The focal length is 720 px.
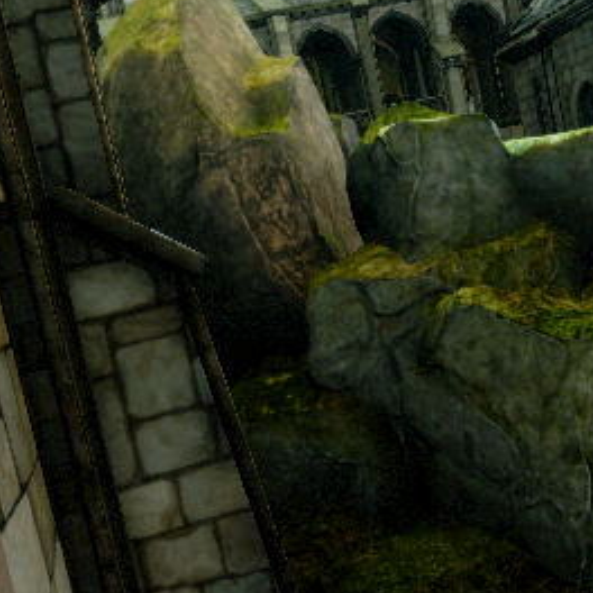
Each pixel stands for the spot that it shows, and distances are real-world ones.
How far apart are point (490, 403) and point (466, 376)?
0.97 ft

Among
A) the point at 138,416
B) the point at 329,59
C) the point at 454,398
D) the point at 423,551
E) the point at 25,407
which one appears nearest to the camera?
the point at 25,407

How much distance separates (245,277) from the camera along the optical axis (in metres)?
7.38

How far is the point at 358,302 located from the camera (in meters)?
6.16

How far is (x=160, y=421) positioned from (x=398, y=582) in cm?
185

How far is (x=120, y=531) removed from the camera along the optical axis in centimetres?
439

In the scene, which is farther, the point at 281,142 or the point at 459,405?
the point at 281,142

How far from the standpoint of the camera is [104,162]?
4.23m

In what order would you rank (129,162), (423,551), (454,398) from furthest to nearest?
(129,162), (454,398), (423,551)

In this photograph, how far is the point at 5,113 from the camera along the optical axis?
3.98m

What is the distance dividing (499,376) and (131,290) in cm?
254

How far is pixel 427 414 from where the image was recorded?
567 cm

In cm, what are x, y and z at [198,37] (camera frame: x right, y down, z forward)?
(-116, -305, 838)

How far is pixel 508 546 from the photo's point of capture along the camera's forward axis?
491cm

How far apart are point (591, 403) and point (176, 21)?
20.9 ft

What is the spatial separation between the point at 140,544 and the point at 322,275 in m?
3.06

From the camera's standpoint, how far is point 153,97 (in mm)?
7903

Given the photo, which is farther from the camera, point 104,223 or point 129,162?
point 129,162

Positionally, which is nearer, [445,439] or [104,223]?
[104,223]

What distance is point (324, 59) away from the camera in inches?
1163

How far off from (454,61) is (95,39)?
18.7m

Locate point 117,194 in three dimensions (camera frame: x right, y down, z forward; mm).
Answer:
(-1081, -616, 4273)

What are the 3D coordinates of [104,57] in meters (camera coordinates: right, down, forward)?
(-2.51, -3.11, 9.21)
